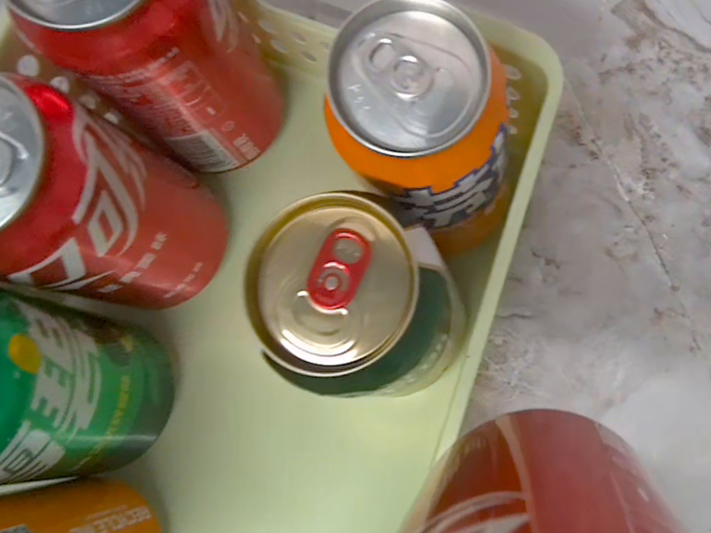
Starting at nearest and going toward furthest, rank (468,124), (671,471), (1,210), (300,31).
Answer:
1. (468,124)
2. (1,210)
3. (671,471)
4. (300,31)

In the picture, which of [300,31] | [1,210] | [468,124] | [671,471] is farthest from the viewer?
[300,31]

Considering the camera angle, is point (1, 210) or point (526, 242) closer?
point (1, 210)

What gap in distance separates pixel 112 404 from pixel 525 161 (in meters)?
0.186

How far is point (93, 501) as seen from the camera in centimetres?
29.1

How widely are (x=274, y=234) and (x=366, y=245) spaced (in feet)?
0.102

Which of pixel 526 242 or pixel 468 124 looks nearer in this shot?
pixel 468 124

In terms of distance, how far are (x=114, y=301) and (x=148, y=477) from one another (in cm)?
8.1

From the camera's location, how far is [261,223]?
0.339 meters

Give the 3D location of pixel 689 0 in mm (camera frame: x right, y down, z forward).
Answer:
(180, -138, 311)

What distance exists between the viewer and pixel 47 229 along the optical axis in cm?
24.0

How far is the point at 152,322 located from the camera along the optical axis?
343 mm

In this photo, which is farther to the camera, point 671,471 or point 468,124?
point 671,471

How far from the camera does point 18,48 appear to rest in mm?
295

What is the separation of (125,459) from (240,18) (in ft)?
0.609

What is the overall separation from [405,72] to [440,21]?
0.022 meters

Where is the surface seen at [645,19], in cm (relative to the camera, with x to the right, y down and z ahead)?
(15.6, -12.7, 31.5)

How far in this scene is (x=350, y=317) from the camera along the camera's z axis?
0.203 meters

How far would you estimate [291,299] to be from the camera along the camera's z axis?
0.209 meters

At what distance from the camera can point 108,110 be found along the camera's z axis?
12.51 inches

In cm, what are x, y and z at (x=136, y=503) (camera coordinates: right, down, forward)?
(-8.9, 9.7, 31.1)

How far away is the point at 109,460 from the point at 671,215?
277 mm

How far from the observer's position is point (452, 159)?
21.0cm
